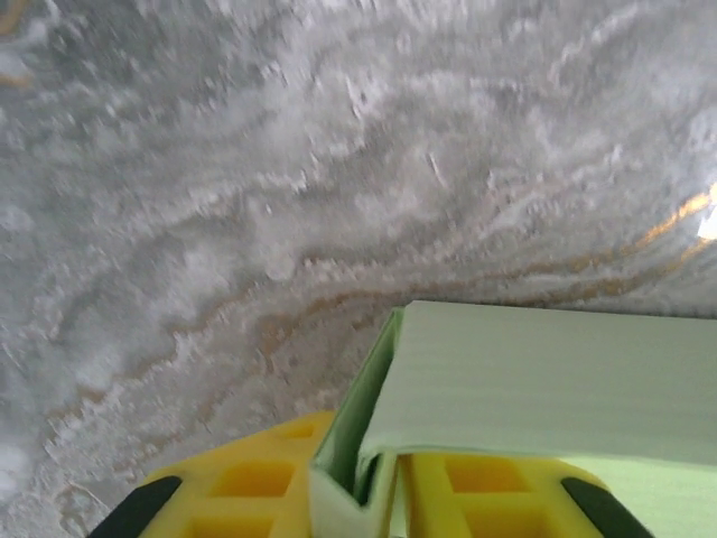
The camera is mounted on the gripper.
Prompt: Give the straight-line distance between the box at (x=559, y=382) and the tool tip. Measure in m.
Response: 0.044 metres.

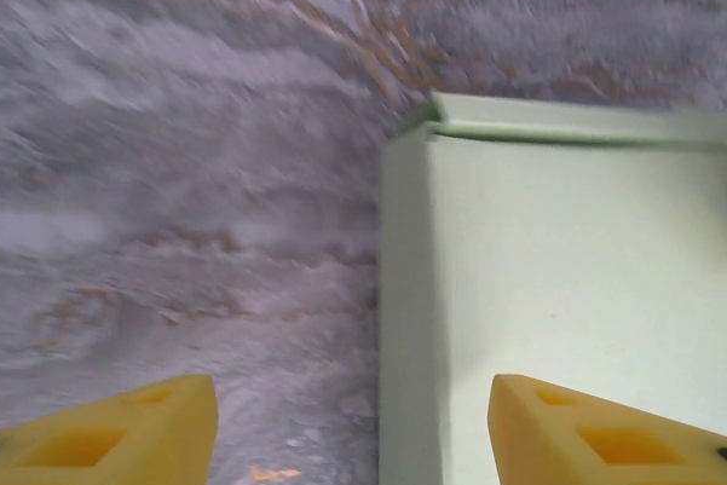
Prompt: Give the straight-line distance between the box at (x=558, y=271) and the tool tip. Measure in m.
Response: 0.062 metres.

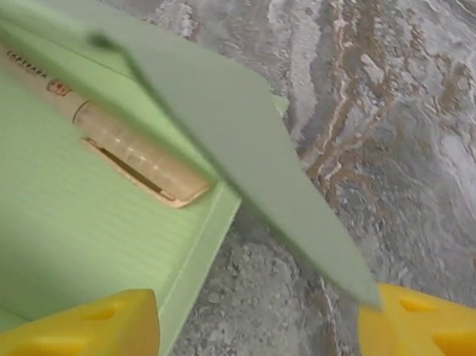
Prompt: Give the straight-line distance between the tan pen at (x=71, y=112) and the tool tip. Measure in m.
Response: 0.129 metres.

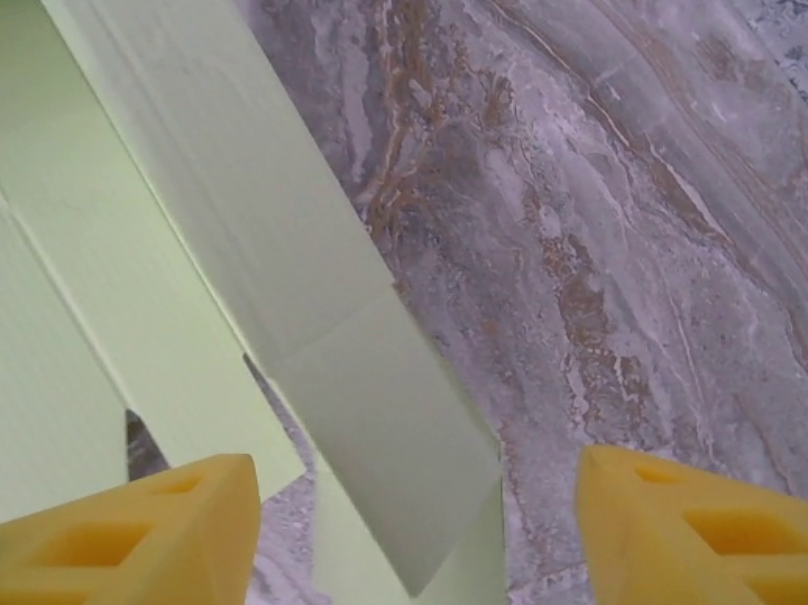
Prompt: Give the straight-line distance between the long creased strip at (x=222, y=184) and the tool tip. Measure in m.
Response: 0.059 metres.

